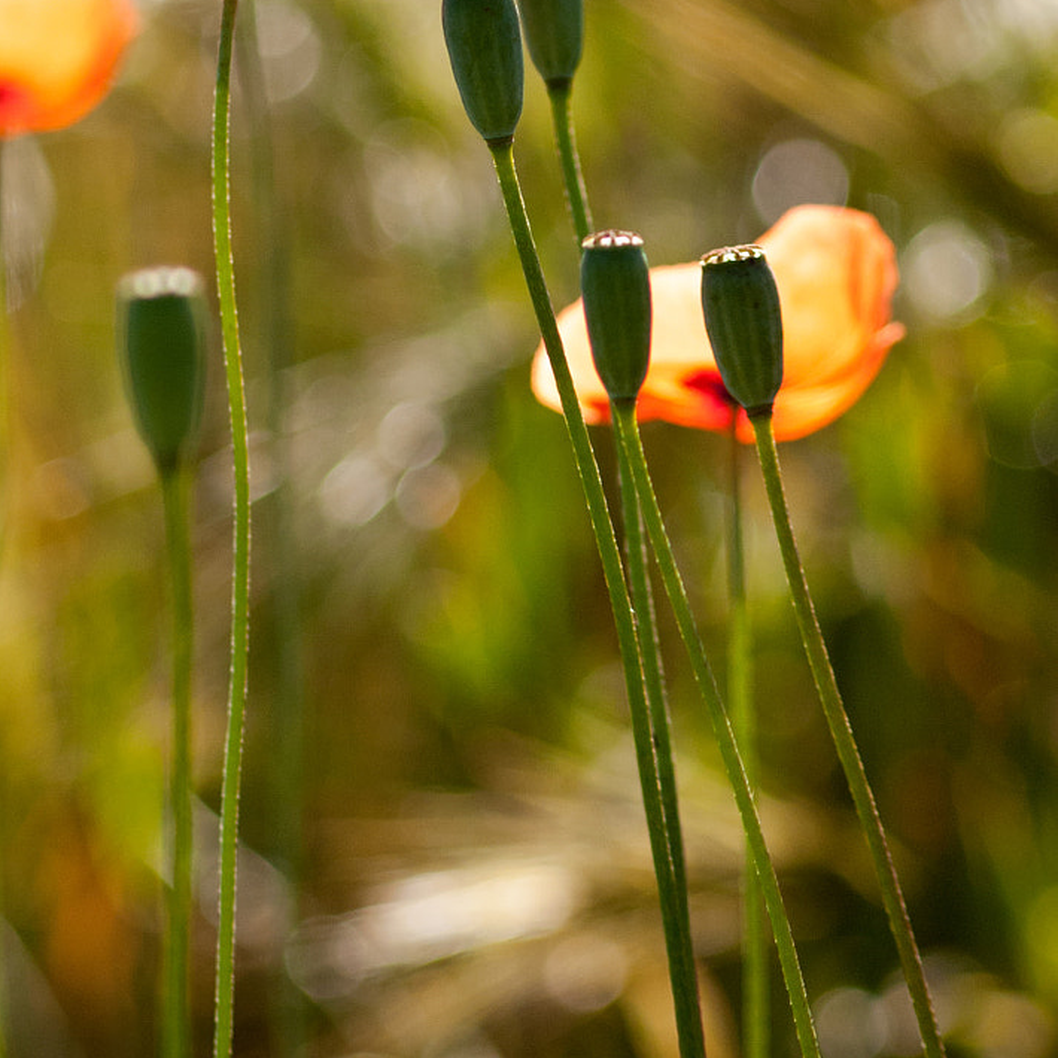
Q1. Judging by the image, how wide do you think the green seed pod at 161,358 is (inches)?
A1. approx. 0.3 inches

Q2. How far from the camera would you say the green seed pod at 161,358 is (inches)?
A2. approx. 13.1 inches

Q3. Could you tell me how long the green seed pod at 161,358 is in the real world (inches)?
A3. approx. 0.8 inches

